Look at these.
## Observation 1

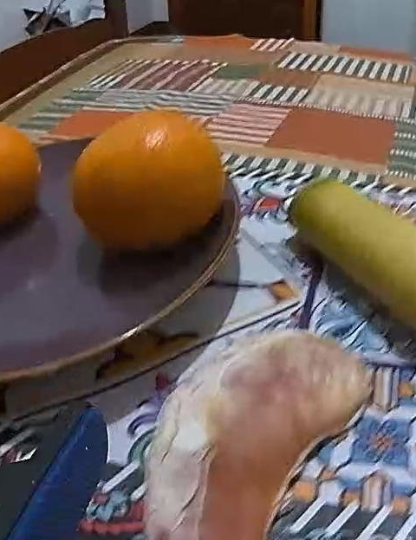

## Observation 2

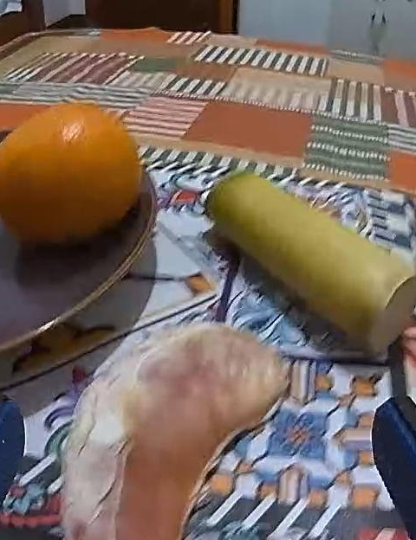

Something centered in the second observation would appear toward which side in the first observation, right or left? right
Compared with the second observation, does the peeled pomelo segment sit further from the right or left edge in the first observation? left
